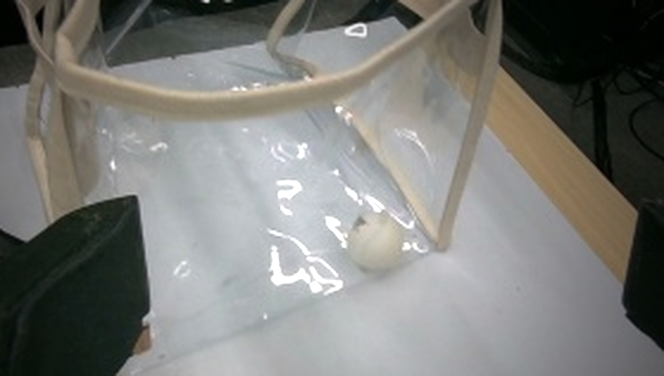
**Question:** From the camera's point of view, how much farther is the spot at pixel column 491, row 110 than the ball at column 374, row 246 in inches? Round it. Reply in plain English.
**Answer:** The spot at pixel column 491, row 110 sits 7 in further back.

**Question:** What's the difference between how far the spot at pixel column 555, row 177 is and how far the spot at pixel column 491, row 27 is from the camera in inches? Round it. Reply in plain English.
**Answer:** The spot at pixel column 555, row 177 is 8 in farther back.

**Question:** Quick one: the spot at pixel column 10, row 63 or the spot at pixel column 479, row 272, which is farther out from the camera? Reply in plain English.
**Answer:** I'd go with the spot at pixel column 10, row 63.

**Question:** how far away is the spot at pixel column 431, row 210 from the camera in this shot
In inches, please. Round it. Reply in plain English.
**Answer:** The depth is 16 in.

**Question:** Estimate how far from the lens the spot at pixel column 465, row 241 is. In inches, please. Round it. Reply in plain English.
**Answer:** Roughly 16 in from the viewpoint.

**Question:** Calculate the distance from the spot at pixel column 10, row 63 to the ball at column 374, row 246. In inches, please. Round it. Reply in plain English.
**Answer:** Estimated: 50 in.

